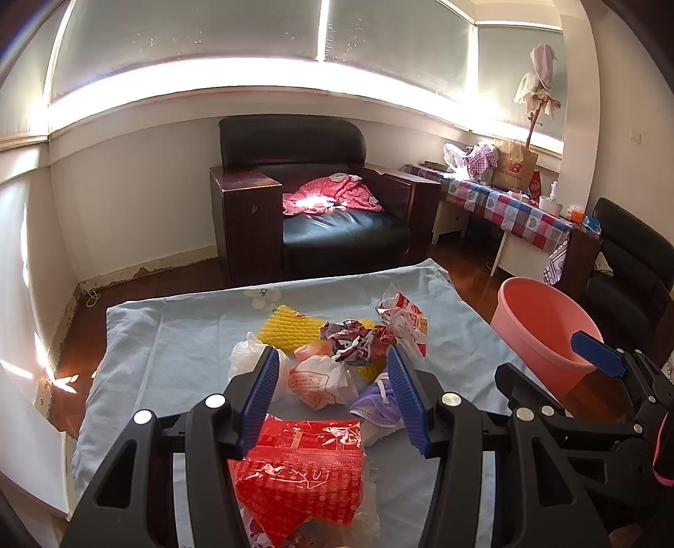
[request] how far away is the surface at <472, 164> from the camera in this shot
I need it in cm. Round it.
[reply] 152 cm.
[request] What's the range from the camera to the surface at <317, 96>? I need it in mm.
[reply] 1186 mm.
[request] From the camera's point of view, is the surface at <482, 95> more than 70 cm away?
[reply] Yep.
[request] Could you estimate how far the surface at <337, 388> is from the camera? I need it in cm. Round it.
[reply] 20 cm.
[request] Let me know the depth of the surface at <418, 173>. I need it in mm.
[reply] 1751 mm.
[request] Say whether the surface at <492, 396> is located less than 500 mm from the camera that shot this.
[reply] Yep.
